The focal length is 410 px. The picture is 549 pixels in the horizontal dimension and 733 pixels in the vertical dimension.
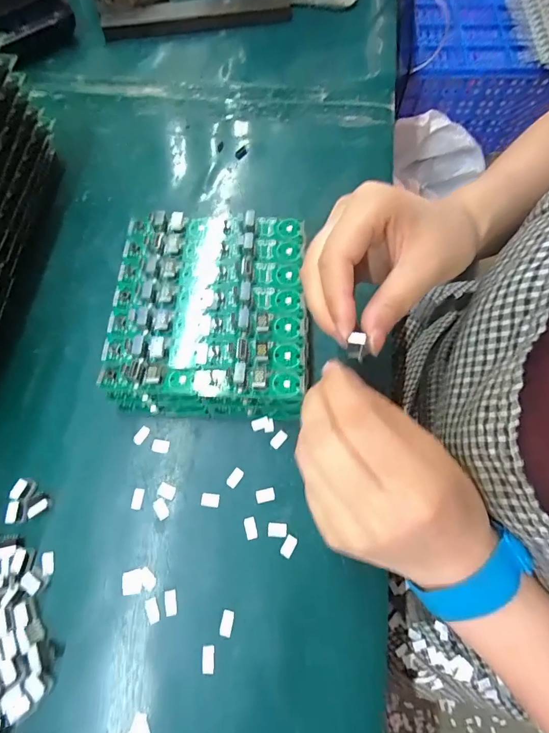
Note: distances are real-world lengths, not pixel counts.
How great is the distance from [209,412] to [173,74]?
37.2 cm

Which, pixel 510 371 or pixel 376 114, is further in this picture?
pixel 376 114

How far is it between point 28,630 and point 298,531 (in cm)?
16.8

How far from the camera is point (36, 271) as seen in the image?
0.333 metres

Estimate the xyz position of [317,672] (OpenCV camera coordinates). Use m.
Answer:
(0.023, 0.168, 0.222)

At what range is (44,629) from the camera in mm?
228

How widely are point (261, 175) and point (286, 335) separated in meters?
0.188

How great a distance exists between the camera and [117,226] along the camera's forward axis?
0.352 meters

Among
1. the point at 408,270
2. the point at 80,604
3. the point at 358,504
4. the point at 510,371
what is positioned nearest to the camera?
the point at 358,504

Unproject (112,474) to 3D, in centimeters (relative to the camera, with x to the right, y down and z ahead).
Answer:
(-11.1, 7.4, 26.9)

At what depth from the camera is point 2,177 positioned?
0.310 metres

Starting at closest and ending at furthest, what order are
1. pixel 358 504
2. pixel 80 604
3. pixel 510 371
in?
pixel 358 504 → pixel 510 371 → pixel 80 604

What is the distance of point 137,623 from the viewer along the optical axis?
0.234 metres

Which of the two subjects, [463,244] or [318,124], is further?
[318,124]

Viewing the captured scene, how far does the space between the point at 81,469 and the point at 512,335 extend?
272 millimetres

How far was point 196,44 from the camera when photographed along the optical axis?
447mm

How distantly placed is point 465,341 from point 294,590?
177 millimetres

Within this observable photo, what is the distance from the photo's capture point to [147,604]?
0.781ft

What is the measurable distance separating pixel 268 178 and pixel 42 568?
1.178 ft

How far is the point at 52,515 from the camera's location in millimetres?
255

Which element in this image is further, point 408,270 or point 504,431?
point 408,270

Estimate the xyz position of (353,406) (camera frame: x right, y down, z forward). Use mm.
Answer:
(33, 18, 178)

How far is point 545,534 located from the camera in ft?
0.585
